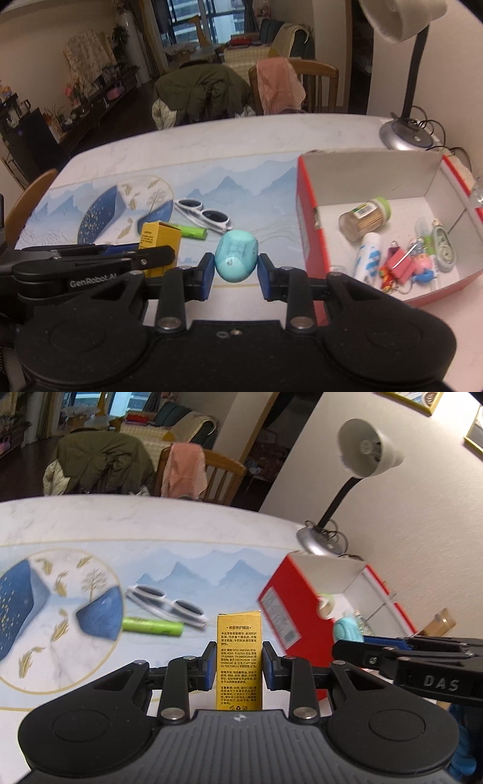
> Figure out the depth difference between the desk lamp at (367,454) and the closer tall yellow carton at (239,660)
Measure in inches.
9.5
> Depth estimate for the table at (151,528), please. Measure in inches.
16.8
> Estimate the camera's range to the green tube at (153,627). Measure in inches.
10.8
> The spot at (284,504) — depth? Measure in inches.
43.1
